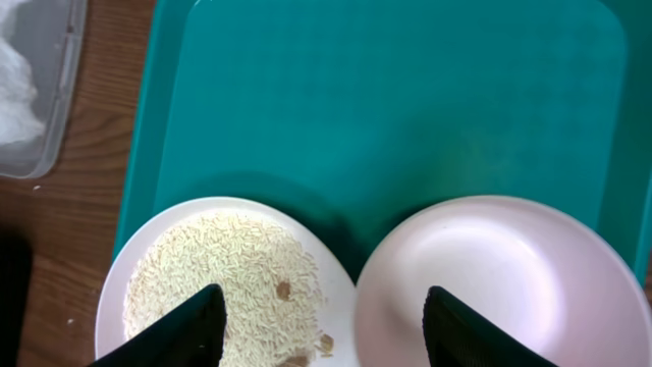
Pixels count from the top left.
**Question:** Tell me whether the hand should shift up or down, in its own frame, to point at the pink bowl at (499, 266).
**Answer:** down

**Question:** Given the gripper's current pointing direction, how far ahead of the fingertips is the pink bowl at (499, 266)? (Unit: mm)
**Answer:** 73

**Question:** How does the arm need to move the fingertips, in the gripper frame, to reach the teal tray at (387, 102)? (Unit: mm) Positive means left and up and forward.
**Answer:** -39, +32, +132

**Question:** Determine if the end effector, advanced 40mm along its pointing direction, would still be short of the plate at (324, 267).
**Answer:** Yes

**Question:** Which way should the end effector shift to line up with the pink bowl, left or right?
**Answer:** right

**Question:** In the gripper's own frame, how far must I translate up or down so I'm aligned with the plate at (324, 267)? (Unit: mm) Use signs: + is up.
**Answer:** -53

